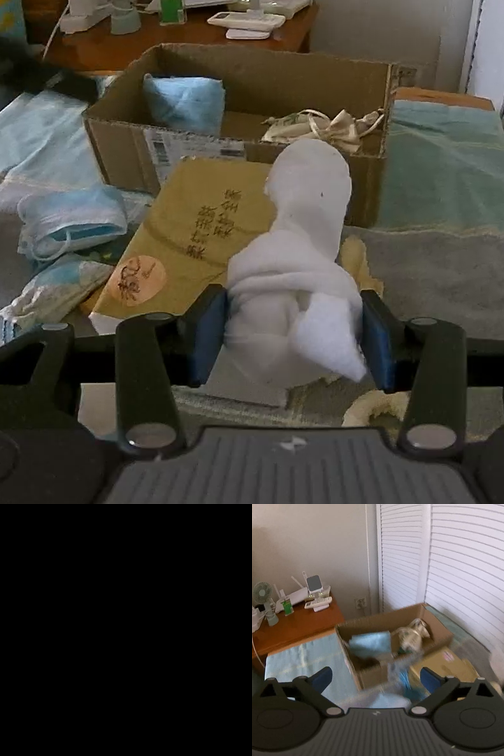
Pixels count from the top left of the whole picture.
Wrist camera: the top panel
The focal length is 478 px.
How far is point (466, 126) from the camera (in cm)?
43.6
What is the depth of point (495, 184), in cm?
36.5
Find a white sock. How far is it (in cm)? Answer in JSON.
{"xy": [294, 262], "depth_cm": 13.8}
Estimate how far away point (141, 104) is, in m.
0.405
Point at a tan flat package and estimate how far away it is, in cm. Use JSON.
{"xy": [195, 236], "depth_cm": 24.4}
